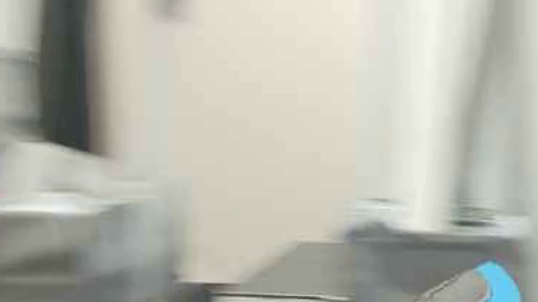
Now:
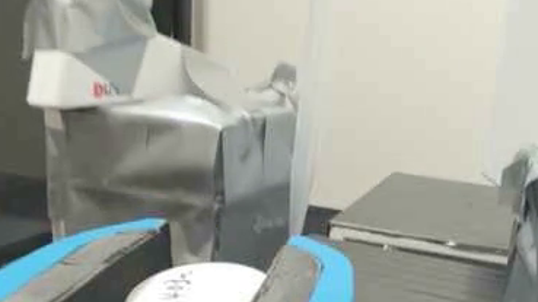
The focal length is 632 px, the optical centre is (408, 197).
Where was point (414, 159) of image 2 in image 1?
[326, 228]
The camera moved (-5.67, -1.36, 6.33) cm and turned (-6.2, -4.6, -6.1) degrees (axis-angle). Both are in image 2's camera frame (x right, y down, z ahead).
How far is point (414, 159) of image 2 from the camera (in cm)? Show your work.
Same point in image 1: (326, 228)
Lens distortion: small
Without the rotation = (326, 228) rotated by (6.2, 4.6, 6.1) degrees = (378, 154)
Shift in x = 378 - 414 = -36 px
Pixels from centre = 378 - 408 = -30 px
Depth = (focal length × move right - pixels from centre × move ahead) / shift = (632 × (-5.67) - (-30) × 6.33) / (-36) = (-3583.44 - (-189.9)) / (-36) = -3393.54 / (-36) = 94.3 cm
